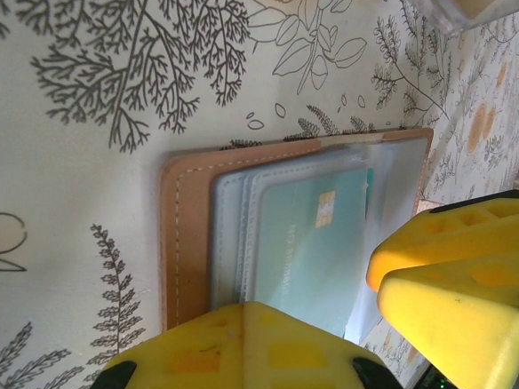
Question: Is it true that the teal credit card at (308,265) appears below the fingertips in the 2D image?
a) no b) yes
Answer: a

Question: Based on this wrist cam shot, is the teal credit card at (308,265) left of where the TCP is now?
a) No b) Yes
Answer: a

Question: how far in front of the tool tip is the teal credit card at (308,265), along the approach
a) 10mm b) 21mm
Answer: b

